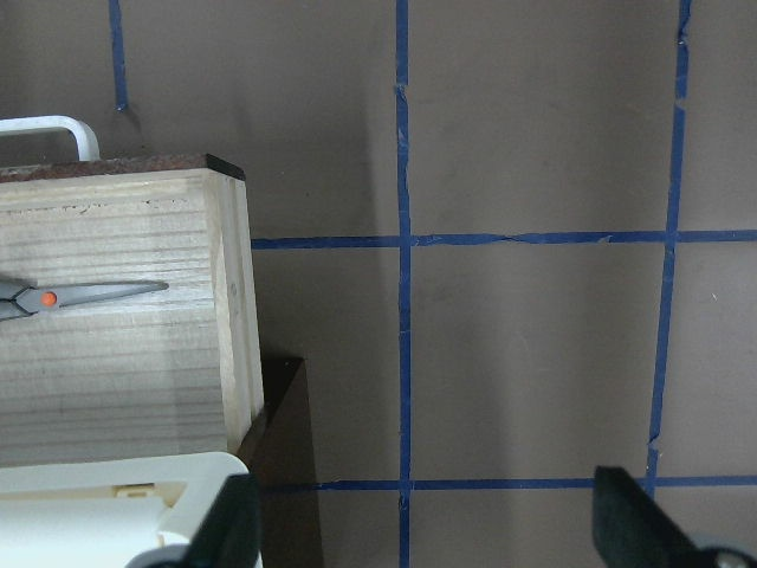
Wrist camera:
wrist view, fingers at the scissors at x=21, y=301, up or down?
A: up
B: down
A
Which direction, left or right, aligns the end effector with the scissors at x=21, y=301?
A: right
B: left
B
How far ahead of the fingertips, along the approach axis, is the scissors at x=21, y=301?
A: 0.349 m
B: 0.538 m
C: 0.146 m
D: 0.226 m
D
